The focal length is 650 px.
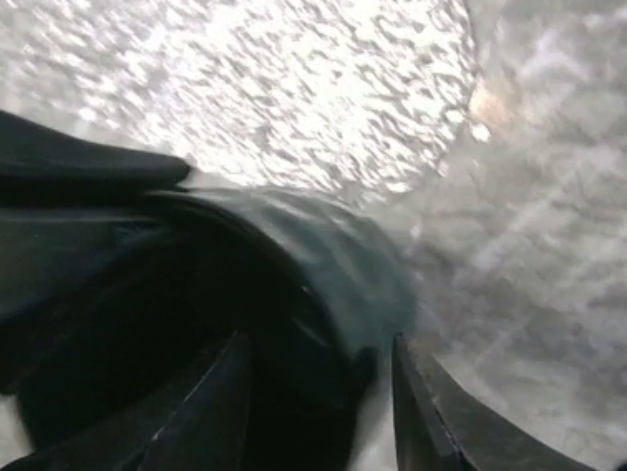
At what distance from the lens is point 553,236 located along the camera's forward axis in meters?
0.245

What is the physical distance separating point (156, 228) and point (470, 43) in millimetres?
162

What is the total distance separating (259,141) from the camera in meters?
0.287

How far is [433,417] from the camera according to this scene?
9.2 cm

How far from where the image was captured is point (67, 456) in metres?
0.079

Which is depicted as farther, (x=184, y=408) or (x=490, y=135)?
(x=490, y=135)

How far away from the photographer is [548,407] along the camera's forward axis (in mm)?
247

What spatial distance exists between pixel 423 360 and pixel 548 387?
14.9 centimetres

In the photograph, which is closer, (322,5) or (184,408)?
(184,408)

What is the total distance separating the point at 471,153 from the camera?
0.836 feet

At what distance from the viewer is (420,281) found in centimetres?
26.3

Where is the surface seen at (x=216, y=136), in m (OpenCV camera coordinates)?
(-0.043, -0.044, 0.295)

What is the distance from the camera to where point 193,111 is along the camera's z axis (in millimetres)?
298

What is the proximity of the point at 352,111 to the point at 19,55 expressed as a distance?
0.584 feet

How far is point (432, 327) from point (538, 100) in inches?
3.83

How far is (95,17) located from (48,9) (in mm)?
28

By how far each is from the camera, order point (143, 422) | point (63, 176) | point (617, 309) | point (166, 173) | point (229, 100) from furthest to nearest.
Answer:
point (229, 100) → point (617, 309) → point (166, 173) → point (63, 176) → point (143, 422)

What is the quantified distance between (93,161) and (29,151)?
17mm

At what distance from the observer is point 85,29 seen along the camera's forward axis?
318 millimetres

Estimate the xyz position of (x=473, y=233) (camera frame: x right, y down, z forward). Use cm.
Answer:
(6.3, -0.1, 25.5)

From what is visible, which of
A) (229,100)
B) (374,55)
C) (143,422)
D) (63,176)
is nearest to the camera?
(143,422)

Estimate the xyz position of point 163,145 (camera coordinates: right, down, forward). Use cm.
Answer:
(-6.9, -4.1, 30.5)

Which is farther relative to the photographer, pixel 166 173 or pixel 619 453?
pixel 619 453
